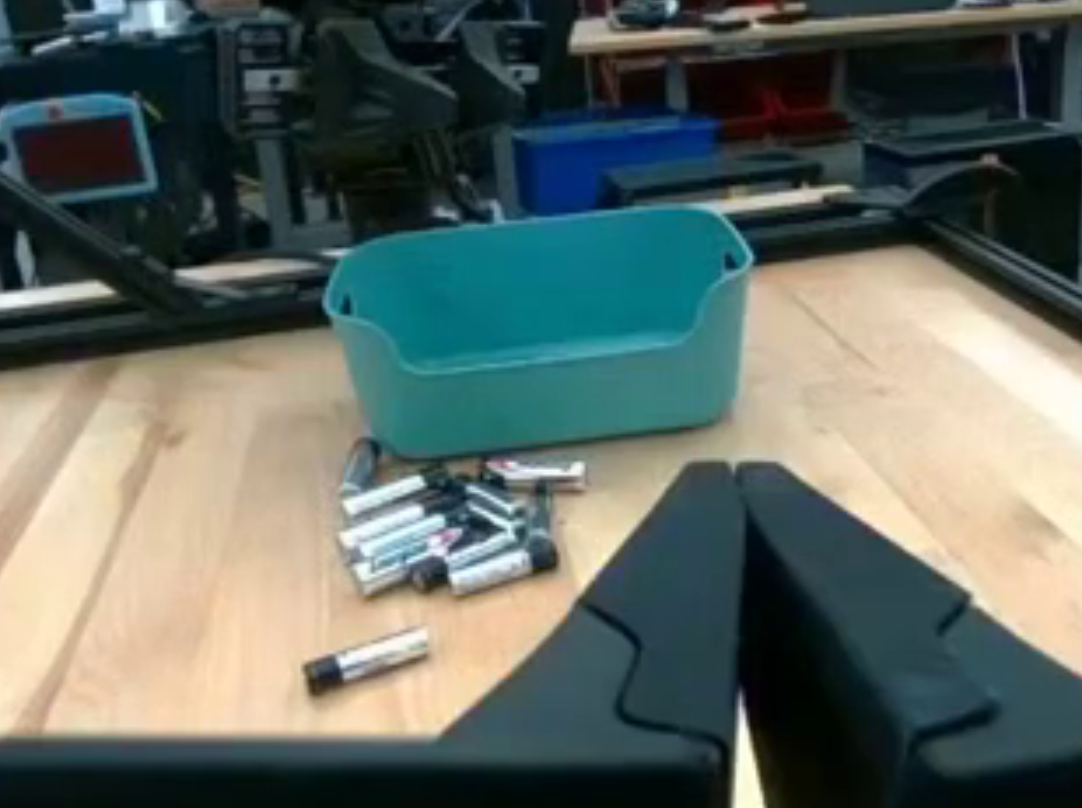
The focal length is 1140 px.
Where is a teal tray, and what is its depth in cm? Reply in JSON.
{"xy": [572, 313], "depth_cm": 67.7}
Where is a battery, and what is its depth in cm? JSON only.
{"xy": [400, 648], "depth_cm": 39.1}
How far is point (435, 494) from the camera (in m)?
0.497
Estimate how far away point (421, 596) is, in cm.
43.2
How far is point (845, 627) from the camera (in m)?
0.071
